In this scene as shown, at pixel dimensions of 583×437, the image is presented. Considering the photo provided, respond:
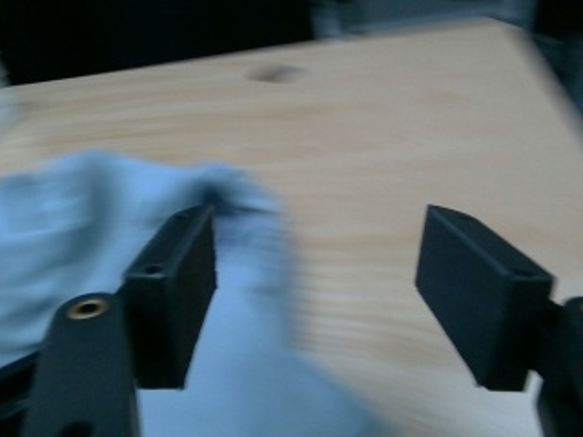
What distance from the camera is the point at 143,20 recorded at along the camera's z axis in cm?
151.2

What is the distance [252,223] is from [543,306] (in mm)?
181

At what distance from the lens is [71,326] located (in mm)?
62

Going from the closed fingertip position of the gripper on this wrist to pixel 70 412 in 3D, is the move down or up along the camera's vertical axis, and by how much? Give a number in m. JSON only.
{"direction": "down", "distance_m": 0.017}

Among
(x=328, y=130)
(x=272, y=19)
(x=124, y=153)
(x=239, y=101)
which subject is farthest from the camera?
(x=272, y=19)

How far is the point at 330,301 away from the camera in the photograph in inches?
7.98

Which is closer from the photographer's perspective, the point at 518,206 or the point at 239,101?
the point at 518,206

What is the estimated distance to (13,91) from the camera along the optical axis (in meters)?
0.613

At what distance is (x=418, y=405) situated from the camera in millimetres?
158

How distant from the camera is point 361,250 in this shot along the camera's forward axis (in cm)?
22.5

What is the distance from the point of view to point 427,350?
0.174 m

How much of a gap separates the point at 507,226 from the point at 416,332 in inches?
3.37

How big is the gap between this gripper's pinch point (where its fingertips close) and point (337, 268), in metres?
0.110

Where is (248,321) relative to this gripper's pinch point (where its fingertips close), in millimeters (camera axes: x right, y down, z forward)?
(-25, 42, 75)

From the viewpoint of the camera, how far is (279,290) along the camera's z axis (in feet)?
0.682

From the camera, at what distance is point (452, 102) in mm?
331

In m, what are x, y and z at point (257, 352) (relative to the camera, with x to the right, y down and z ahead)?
(-0.015, 0.059, 0.174)

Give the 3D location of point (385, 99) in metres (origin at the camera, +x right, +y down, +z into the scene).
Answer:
(0.084, -0.107, 0.357)

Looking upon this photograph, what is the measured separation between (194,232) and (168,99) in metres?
0.417

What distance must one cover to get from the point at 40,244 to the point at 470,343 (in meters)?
0.234

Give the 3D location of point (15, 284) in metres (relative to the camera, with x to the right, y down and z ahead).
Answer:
(-0.157, 0.038, 0.218)

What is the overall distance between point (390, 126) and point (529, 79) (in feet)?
0.425

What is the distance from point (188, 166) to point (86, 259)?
4.81 inches

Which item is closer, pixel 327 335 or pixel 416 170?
pixel 327 335

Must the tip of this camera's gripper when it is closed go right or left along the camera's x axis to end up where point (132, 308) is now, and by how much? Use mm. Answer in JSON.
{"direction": "left", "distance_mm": 34}

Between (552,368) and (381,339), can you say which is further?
(381,339)

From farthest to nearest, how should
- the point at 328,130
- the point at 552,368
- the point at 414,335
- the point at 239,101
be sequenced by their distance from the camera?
the point at 239,101, the point at 328,130, the point at 414,335, the point at 552,368
